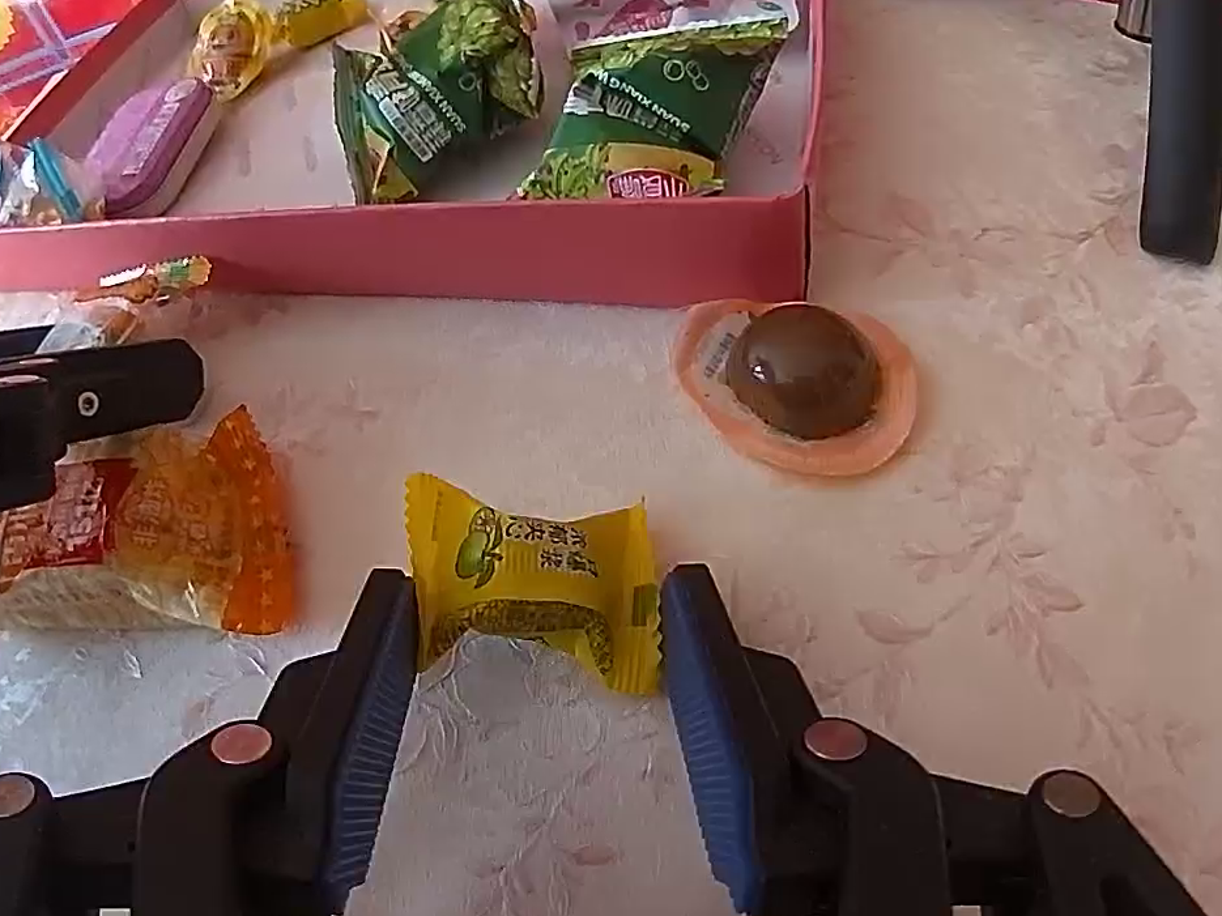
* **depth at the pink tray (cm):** 15
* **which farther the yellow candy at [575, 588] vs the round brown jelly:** round brown jelly
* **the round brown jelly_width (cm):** 3
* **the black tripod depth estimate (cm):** 13
